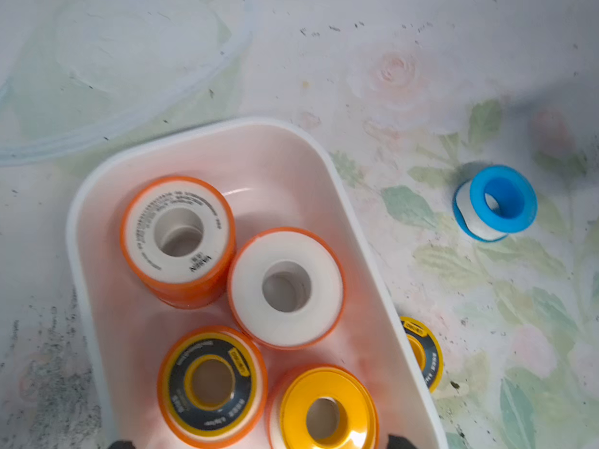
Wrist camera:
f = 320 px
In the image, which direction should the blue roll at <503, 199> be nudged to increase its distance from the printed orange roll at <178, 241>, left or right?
right
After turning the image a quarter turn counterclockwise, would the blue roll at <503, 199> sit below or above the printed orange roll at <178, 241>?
above
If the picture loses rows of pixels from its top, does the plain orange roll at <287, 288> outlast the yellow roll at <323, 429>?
no
